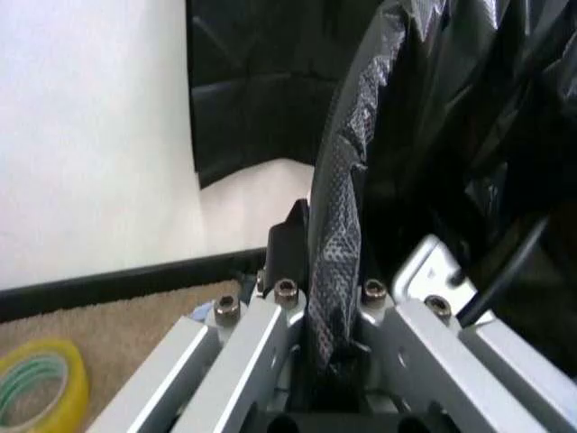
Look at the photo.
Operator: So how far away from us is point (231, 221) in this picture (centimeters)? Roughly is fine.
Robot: 55 cm
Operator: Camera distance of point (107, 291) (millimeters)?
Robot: 514 mm
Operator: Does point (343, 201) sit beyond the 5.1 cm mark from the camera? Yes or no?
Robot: yes
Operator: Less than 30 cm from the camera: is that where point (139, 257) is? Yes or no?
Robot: no
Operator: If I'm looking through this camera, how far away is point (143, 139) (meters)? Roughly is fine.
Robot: 0.42 m
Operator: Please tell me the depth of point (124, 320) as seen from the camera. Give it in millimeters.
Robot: 510 mm
